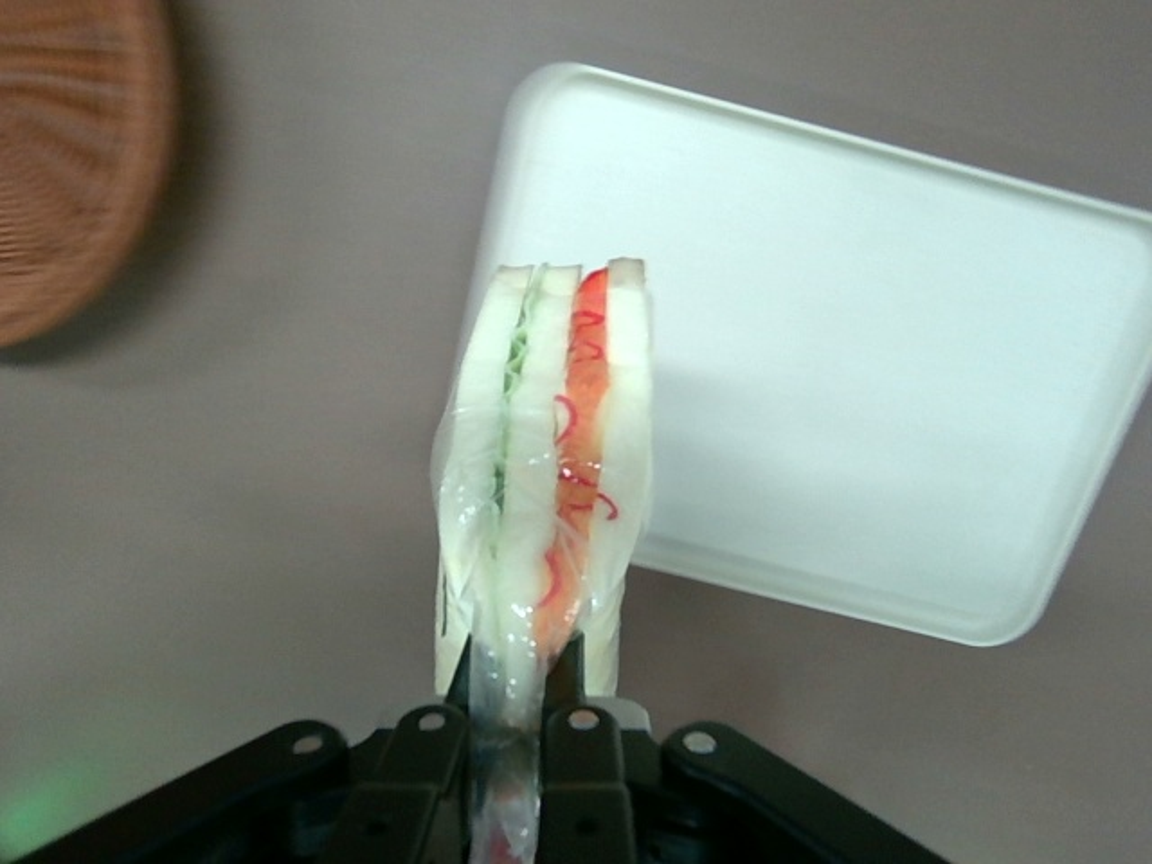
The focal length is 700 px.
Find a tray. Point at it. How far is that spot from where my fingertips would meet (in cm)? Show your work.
Where the fingertips would meet: pixel (529, 665), depth ≈ 16.3 cm
Tray: pixel (866, 359), depth ≈ 40.7 cm
Ahead = object depth - fingertip depth = 40.7 - 16.3 = 24.4 cm
Right of the fingertips ≈ 17.9 cm
Down from the fingertips ≈ -10.0 cm
Straight-line distance = √(ahead² + right² + down²) = √(24.4² + 17.9² + (-10.0)²) = 31.9 cm
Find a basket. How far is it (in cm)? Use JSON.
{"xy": [71, 162], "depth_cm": 38.5}
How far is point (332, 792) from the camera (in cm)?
10.6
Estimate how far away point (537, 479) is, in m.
0.164
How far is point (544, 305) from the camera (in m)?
0.203
